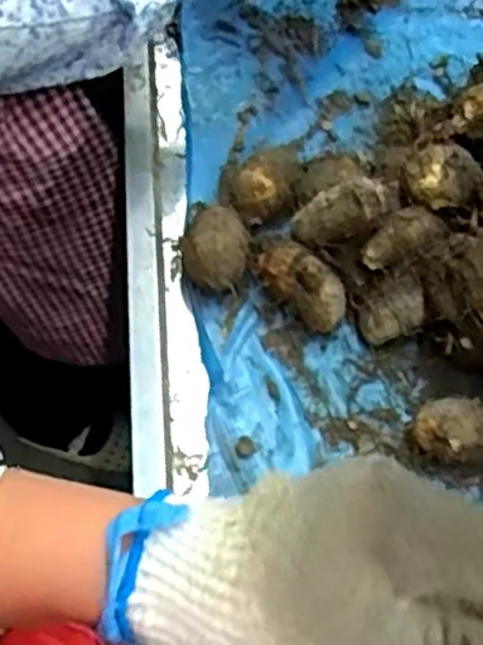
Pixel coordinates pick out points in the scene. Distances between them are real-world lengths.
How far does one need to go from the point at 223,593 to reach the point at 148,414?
256 millimetres

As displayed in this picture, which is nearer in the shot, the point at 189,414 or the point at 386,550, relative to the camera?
the point at 386,550

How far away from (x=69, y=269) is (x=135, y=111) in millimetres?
201

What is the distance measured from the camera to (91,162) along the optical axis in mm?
664

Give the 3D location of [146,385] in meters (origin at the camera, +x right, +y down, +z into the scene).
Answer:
(-0.058, 0.039, 0.513)

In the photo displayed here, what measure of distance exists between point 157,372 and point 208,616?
271 millimetres

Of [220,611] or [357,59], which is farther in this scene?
[357,59]

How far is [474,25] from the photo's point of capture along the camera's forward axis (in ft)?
2.202

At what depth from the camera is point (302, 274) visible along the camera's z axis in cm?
51.9

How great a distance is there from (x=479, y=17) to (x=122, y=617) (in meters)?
0.580

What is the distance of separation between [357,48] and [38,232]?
30.5cm

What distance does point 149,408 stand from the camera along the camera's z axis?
50.8cm

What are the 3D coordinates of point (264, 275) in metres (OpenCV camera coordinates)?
(0.014, -0.030, 0.536)

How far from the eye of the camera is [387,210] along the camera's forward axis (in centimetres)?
51.9

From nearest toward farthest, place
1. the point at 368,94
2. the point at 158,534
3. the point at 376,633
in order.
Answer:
1. the point at 376,633
2. the point at 158,534
3. the point at 368,94

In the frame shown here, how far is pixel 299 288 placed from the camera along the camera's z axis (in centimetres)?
52.8

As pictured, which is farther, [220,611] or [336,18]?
[336,18]

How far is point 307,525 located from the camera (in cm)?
25.9

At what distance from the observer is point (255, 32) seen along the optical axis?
2.177ft

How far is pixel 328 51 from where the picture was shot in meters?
0.659

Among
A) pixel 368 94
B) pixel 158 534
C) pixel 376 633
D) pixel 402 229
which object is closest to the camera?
pixel 376 633

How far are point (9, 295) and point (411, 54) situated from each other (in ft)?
1.371

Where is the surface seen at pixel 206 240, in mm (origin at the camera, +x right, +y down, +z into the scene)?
(-23, -52, 532)
